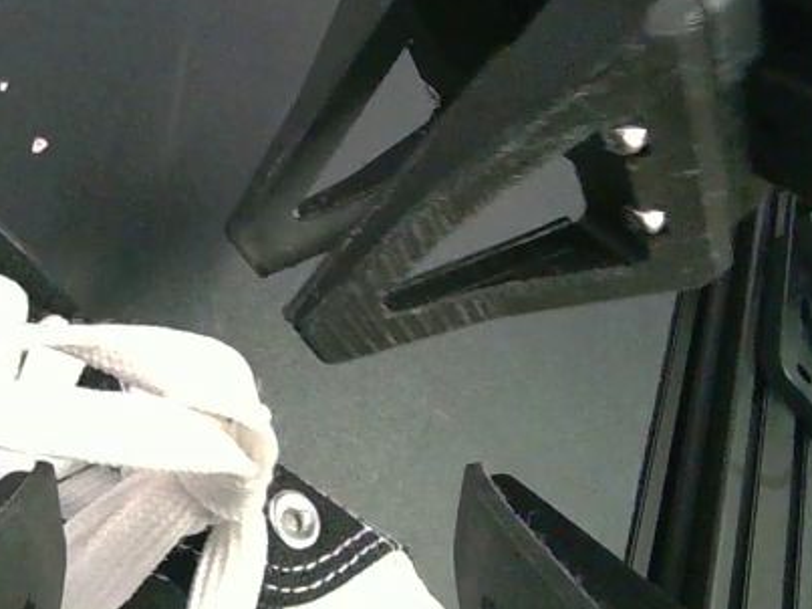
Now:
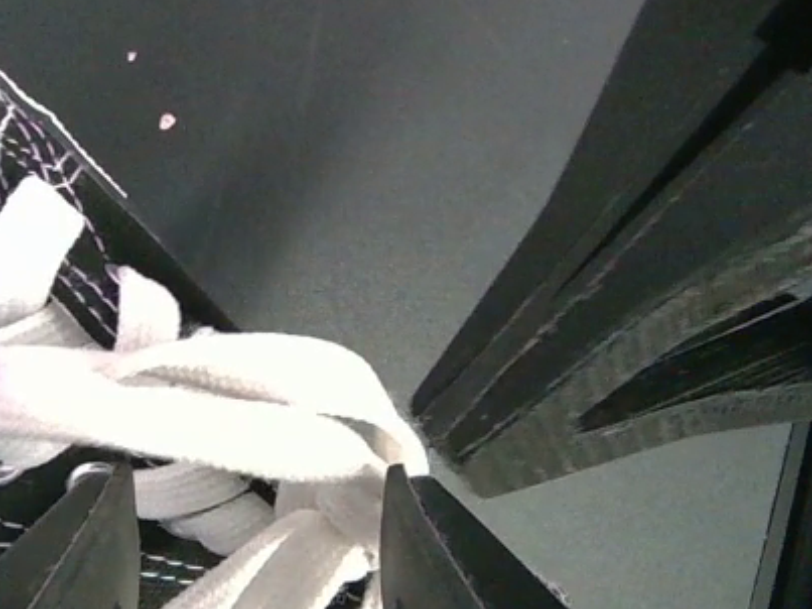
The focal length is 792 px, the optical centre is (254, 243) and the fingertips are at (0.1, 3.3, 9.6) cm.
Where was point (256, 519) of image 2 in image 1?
[105, 486]
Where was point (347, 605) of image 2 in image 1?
[186, 555]
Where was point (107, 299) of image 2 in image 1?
out of view
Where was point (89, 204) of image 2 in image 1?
out of view
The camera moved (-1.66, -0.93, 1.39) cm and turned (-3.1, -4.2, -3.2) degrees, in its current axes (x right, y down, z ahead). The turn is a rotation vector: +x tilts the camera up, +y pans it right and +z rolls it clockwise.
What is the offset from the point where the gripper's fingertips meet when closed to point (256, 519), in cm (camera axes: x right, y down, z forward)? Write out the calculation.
In image 1: (105, 486)
Lens distortion: small
With the camera's turn undone = (105, 486) rotated by (3.1, 4.2, 3.2) degrees = (154, 431)
Disparity in x = 154 - 256 = -102 px
Pixels from centre = 154 - 254 = -100 px
Depth = (focal length * move right - pixels from centre * move ahead) / disparity = (792 * (-1.66) - (-100) * 1.39) / (-102) = (-1314.72 - (-139)) / (-102) = -1175.72 / (-102) = 11.5 cm
Right of the camera = (x - centre x) * depth / focal length = (256 - 254) * 11.5 / 792 = 0.0 cm
Down from the camera = (y - centre y) * depth / focal length = (519 - 243) * 11.5 / 792 = 4.0 cm
From the fingertips = (right, down, depth) - fingertips = (0.0, 4.0, 11.5) - (0.1, 3.3, 9.6) = (-0.1, 0.7, 1.9) cm
Would closing now pinch that exact spot? maybe
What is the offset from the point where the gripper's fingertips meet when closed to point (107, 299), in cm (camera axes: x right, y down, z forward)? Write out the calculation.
In image 1: out of view, so can't triangulate
Depth ~ 11.4 cm
Right of the camera = (x - centre x) * depth / focal length = (107 - 254) * 11.4 / 792 = -2.1 cm
Down from the camera = (y - centre y) * depth / focal length = (299 - 243) * 11.4 / 792 = 0.8 cm
From the fingertips = (right, down, depth) - fingertips = (-2.1, 0.8, 11.4) - (0.1, 3.3, 9.6) = (-2.2, -2.5, 1.8) cm
Would closing now pinch that exact spot? no
